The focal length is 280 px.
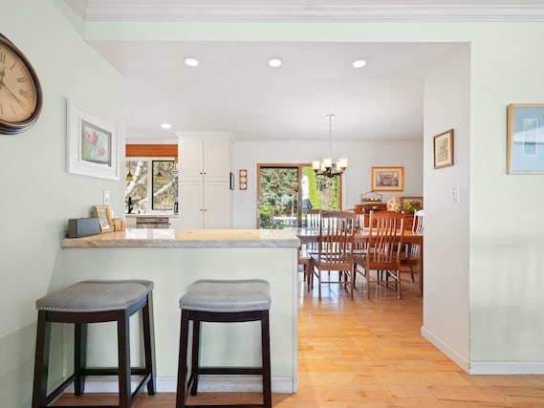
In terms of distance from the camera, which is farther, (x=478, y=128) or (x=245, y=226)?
(x=245, y=226)

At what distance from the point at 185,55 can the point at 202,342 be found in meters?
1.97

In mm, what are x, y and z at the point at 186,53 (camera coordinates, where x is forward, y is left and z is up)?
(2047, 616, 1095)

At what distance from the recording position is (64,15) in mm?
1707

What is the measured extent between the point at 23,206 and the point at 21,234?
0.13 metres

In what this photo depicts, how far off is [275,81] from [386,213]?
1.87 metres

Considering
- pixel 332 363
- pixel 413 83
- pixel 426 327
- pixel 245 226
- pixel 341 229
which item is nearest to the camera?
pixel 332 363

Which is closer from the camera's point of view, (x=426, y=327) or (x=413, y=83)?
(x=426, y=327)

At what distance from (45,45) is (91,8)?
20.8 inches

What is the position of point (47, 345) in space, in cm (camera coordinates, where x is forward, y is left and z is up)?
(129, 102, -64)

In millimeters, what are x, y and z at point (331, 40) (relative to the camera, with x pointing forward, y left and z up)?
(1890, -400, 1101)

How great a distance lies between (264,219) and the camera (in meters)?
5.65

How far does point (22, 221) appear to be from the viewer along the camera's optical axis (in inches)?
54.5

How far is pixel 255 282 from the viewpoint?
5.11 ft

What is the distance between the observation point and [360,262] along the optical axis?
11.1 ft

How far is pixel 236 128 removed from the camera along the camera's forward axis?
466 cm

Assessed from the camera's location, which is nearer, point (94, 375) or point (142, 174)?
point (94, 375)

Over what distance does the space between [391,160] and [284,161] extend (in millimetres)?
2150

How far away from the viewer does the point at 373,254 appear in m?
3.40

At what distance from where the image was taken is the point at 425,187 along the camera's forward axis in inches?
93.2

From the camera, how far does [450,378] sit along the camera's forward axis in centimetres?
178

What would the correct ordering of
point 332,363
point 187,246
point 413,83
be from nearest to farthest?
point 187,246, point 332,363, point 413,83

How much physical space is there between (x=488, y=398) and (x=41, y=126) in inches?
115
